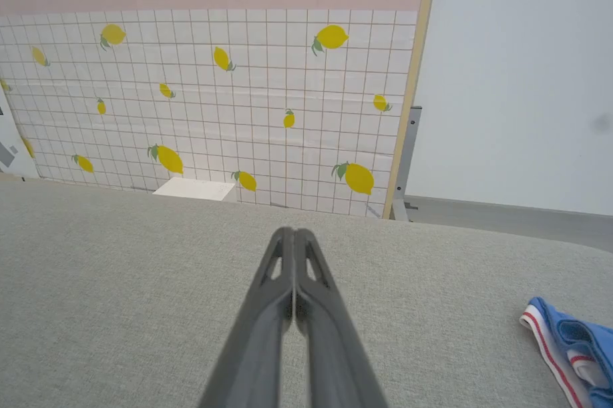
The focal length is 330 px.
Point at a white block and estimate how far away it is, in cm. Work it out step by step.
Position in the image: (212, 189)
Opposite edges: (162, 185), (236, 192)
Apparent size = √((236 - 162)² + (192 - 185)²) = 74 px
Real size ≈ 23.9 cm
Distance from the camera = focal length × real size / apparent size = 330 × 23.9 / 74 = 106.6 cm
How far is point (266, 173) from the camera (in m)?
0.99
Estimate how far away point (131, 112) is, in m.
1.00
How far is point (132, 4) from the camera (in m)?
0.84
